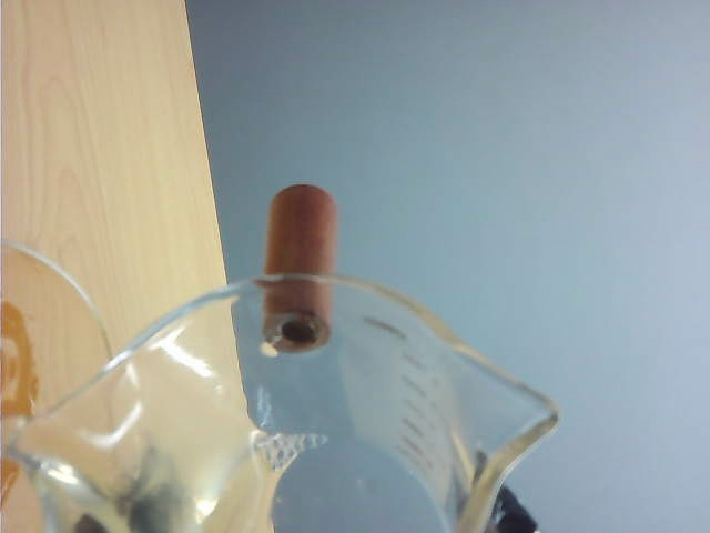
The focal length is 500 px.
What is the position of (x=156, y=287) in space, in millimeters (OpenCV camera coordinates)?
(-179, 19, 444)

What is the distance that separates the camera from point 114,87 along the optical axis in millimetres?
424

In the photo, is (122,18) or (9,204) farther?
(122,18)

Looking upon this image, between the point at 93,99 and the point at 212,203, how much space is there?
169mm

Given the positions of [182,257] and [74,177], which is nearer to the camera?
[74,177]

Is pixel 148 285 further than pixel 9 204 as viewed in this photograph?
Yes

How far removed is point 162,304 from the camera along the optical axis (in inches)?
17.60

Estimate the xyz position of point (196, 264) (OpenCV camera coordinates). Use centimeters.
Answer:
(-16.5, 0.0, 50.7)

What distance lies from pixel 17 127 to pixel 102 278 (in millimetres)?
117

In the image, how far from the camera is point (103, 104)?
1.338 feet

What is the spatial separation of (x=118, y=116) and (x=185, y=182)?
9.6 cm

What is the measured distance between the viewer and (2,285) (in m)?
0.306

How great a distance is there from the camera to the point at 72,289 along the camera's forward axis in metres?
0.357

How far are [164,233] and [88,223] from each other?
89mm

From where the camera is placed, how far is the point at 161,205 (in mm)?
463

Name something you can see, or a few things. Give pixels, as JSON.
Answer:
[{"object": "cup", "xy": [377, 379]}]

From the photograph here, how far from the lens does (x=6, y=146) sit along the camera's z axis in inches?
12.56

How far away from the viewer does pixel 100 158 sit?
0.398 metres
